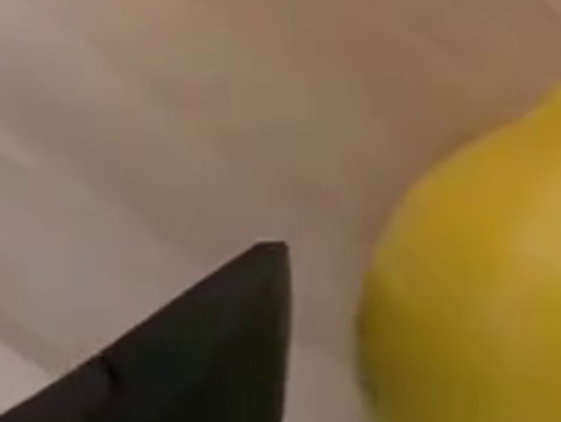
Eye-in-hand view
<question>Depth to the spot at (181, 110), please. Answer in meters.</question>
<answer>0.124 meters</answer>
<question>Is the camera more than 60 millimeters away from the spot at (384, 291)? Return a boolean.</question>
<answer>true</answer>
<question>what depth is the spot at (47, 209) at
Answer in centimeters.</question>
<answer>13.1 centimeters</answer>
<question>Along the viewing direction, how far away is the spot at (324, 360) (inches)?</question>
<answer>5.4 inches</answer>
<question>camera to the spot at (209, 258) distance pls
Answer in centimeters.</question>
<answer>13.2 centimeters</answer>
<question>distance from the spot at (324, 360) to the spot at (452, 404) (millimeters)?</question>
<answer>41 millimeters</answer>
